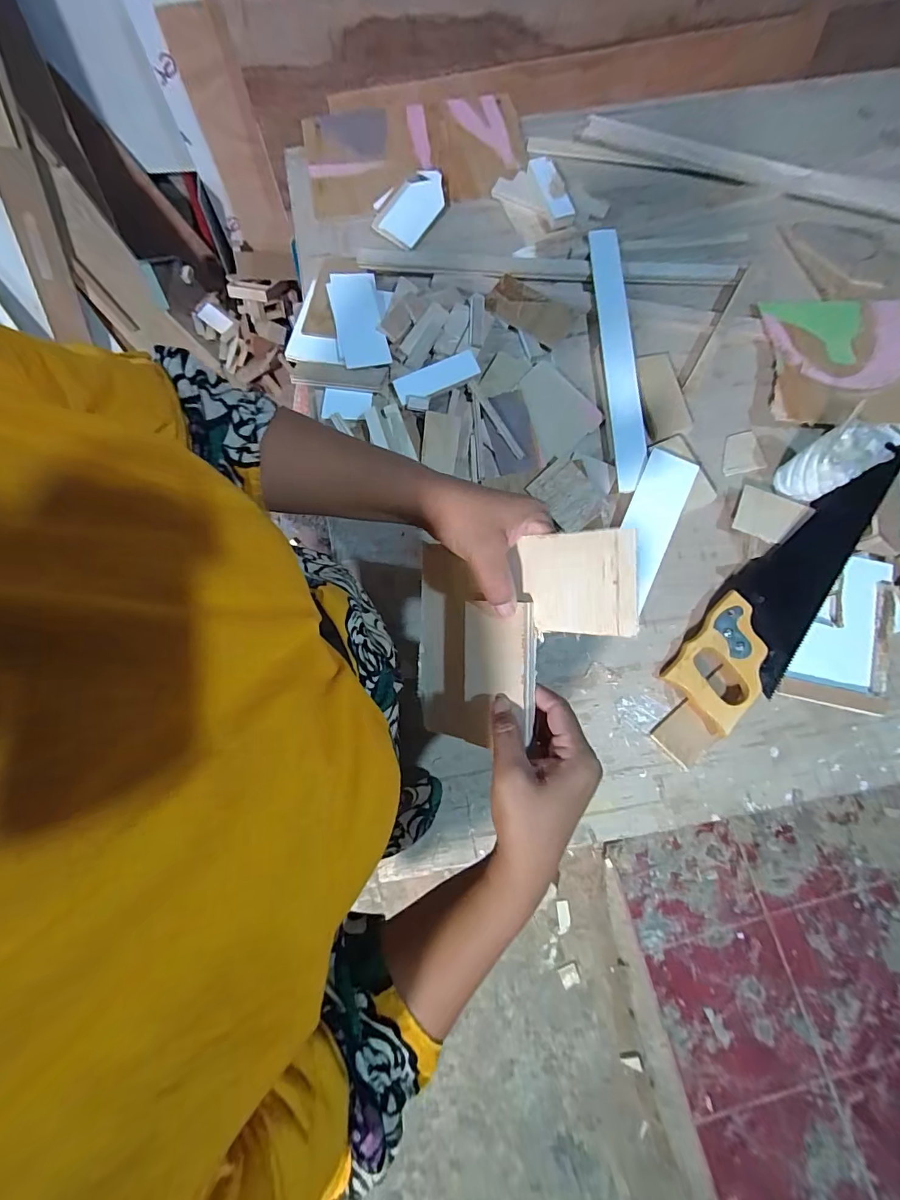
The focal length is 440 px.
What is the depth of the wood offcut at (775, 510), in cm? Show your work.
Edges: (741, 491), (807, 518)
True size ≈ 9.3 cm
Apparent size = √((807 − 741)² + (518 − 491)²) = 71 px
Distance = focal length × true size ÷ apparent size = 440 × 9.3 ÷ 71 = 57.6 cm
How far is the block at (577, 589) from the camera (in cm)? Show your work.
Edges: (519, 581), (637, 581)
True size ≈ 8.1 cm
Apparent size = 637 − 519 = 118 px
Distance = focal length × true size ÷ apparent size = 440 × 8.1 ÷ 118 = 30.2 cm
